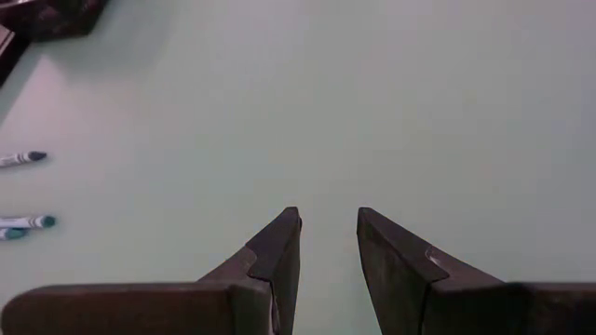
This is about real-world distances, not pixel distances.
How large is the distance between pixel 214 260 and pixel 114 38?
30.2 cm

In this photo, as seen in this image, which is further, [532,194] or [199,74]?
[199,74]

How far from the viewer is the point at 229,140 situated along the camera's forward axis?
23.2 cm

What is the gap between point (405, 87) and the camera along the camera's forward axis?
216 millimetres

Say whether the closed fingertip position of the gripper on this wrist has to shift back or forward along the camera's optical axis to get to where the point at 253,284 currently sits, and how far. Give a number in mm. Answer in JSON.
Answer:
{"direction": "back", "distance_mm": 55}

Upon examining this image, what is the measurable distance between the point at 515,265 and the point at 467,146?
7.2cm

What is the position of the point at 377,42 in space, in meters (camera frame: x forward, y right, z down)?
(0.242, 0.062, -0.104)

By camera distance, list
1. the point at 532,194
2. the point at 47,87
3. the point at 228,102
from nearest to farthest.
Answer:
the point at 532,194 < the point at 228,102 < the point at 47,87

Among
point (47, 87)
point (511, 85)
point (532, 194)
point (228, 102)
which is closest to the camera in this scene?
point (532, 194)

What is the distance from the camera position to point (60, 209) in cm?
24.0

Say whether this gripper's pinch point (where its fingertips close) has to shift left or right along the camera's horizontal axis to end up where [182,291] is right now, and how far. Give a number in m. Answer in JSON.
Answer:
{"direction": "left", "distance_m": 0.024}

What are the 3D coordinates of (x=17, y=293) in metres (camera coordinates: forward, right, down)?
(0.213, -0.202, 0.088)

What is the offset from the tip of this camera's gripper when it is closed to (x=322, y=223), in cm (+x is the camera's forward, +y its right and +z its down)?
(7.5, 0.3, 1.3)

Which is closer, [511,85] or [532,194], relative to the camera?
[532,194]

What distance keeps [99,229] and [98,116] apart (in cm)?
12.0

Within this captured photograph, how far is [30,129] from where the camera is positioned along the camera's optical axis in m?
0.298

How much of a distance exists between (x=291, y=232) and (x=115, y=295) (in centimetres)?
5.3

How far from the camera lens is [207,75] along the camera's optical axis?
27.3cm

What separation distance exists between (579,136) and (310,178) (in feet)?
0.521

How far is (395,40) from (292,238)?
214mm

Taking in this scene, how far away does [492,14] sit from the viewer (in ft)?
0.748

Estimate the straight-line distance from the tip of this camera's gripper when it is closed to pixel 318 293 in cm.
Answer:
7.6

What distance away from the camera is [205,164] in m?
0.227

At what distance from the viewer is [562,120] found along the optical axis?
17.8cm

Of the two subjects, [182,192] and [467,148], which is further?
[182,192]

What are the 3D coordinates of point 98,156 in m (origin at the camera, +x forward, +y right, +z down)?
(0.258, -0.175, -0.012)

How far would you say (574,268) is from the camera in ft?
0.473
